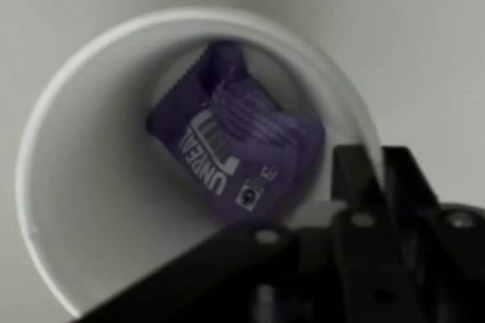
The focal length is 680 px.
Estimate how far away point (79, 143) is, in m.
0.198
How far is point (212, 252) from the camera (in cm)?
11.6
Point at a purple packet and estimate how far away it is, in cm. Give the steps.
Position in the image: (242, 137)
Edges: (195, 183), (274, 100)
Apparent size = √((274 − 195)² + (183 − 100)²) = 115 px
True size ≈ 4.0 cm
Depth = focal length × true size ÷ apparent size = 680 × 4.0 ÷ 115 = 23.7 cm
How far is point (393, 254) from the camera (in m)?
0.114
